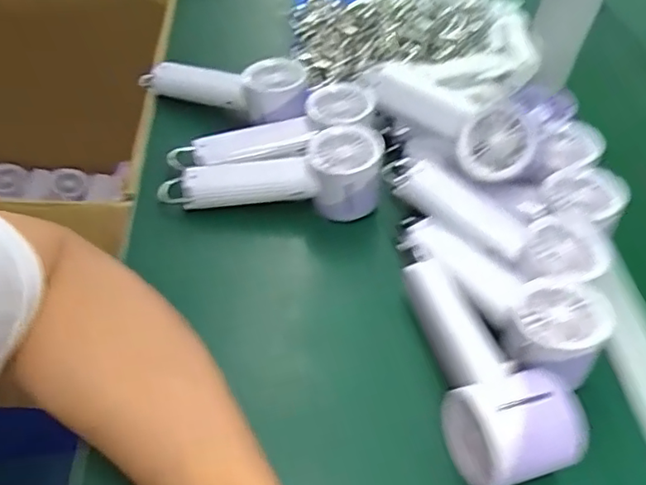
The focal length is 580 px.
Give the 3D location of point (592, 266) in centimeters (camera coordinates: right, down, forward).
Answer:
(20.6, 1.9, 44.4)

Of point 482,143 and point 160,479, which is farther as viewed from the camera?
point 482,143

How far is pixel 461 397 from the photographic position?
37.2cm

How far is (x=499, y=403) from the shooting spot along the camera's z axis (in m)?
0.36

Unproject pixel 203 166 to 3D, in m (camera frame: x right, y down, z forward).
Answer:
(-0.110, -0.069, 0.531)

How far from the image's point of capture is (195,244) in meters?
0.53

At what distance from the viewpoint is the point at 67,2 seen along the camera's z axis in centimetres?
79.9

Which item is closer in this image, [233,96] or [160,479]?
[160,479]

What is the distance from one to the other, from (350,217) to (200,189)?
0.447 ft

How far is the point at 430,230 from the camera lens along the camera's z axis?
0.50m

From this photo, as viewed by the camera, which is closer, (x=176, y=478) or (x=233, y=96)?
(x=176, y=478)

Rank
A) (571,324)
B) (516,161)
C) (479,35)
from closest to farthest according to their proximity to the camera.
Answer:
(571,324)
(516,161)
(479,35)

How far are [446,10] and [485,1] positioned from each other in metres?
0.08

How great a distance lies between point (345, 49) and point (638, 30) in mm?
1080

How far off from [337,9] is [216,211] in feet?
1.08

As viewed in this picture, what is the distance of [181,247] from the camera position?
20.83 inches

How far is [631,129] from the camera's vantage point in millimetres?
803

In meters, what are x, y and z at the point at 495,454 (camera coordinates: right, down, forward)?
(0.105, 0.130, 0.354)

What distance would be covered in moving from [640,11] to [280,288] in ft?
4.13

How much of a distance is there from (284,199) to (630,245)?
0.67m

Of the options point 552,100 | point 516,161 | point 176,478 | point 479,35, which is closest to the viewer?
point 176,478

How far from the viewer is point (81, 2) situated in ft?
2.58

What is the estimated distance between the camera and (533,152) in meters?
0.47
